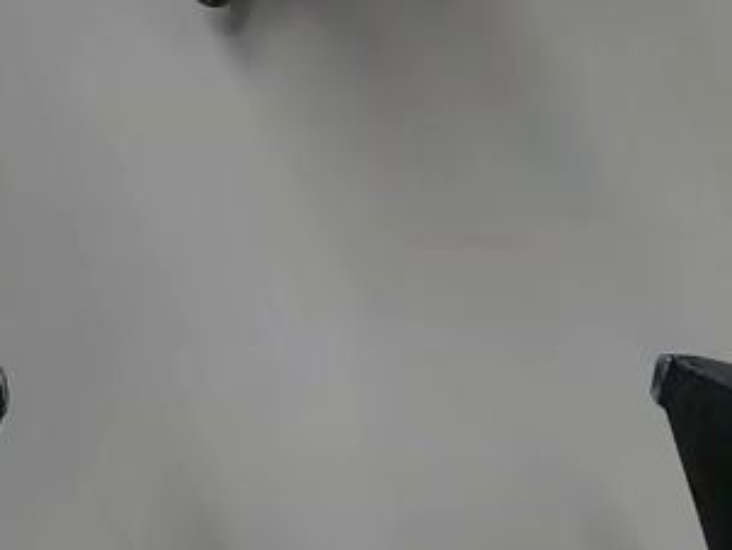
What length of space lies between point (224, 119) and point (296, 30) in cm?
3.3

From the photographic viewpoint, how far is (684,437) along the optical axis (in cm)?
10.2

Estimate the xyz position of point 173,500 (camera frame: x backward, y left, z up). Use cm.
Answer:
(-19.8, 4.1, -4.8)

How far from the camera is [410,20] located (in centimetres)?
25.8

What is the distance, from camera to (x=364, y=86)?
249 mm

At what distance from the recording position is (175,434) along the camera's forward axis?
0.20 m

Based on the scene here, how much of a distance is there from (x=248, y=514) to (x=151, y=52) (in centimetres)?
12.6

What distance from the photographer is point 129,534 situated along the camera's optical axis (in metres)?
0.19

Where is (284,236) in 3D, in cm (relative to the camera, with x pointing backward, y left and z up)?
(-23.0, 2.0, 0.9)

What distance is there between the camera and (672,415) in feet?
0.34

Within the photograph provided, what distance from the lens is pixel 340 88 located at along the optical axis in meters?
0.25

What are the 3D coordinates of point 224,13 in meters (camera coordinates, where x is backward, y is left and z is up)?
(-0.256, 0.038, 0.070)

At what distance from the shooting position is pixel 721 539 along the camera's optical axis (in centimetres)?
9.3

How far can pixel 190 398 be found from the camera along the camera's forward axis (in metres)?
0.21

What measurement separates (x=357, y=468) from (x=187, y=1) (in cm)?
13.6
